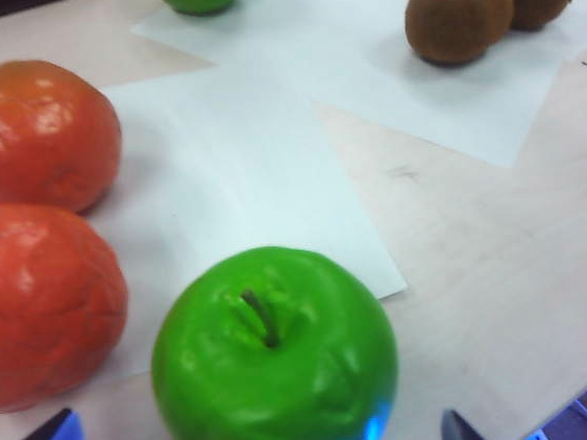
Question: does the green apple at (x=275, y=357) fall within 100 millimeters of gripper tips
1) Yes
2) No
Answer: 1

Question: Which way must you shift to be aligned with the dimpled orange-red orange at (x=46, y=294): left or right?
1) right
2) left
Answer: 2

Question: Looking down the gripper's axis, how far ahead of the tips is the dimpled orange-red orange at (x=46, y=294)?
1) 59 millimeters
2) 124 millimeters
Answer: 1

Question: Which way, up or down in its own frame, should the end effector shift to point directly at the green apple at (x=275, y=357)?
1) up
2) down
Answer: 2

